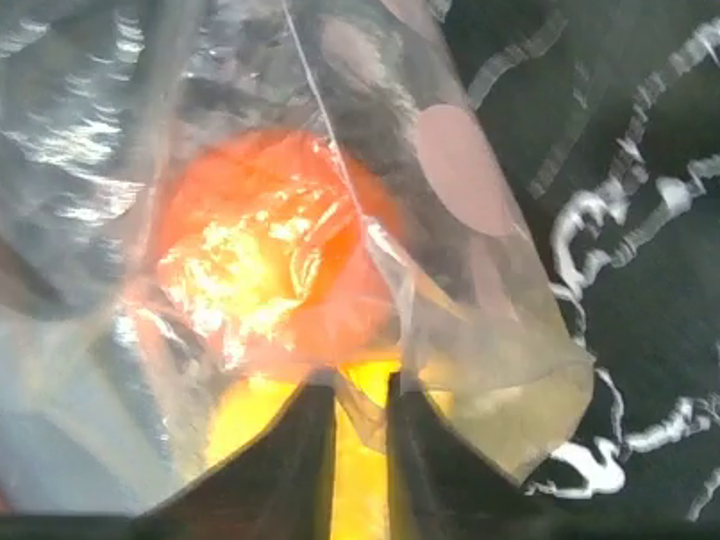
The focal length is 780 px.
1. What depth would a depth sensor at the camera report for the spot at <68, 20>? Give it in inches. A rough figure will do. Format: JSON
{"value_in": 9}
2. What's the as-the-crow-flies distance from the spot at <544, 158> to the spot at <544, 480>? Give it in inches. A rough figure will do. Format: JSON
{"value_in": 4}
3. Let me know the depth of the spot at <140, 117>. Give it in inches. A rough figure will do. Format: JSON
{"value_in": 9}
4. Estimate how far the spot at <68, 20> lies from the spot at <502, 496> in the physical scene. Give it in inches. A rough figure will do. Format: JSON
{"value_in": 8}
